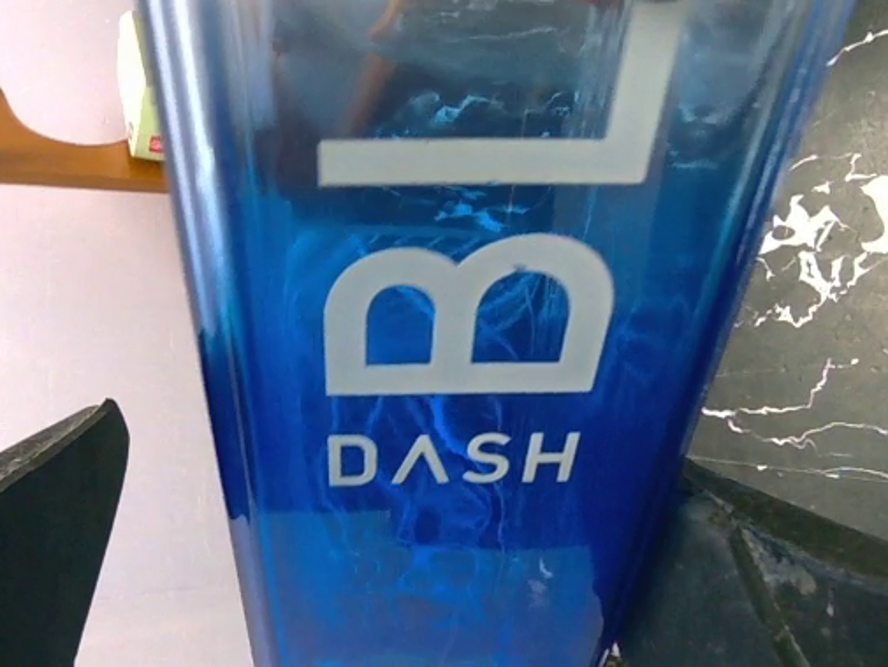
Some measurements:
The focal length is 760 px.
Query: the blue bottle less than 20 centimetres from the end effector fingertips
Result: yes
